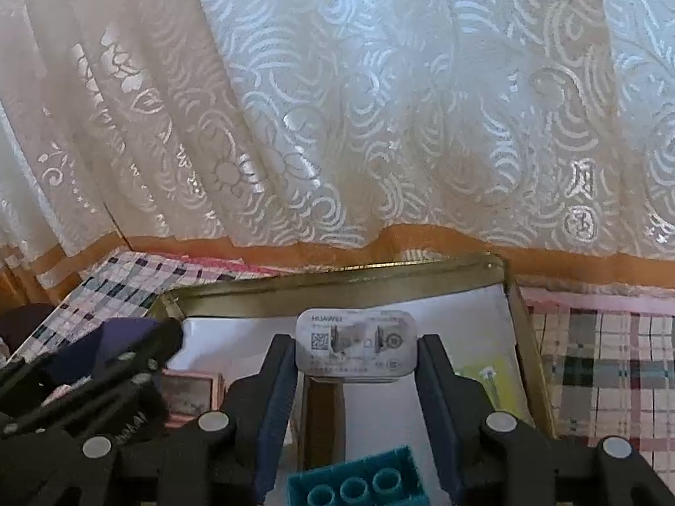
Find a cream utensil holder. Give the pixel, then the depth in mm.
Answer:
I can't tell, because I don't see any cream utensil holder.
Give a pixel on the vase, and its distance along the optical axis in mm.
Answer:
I don't see the vase anywhere in the frame.
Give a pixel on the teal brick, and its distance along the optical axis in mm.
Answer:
(359,500), 152 mm
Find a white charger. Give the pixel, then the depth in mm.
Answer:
(354,341), 114 mm
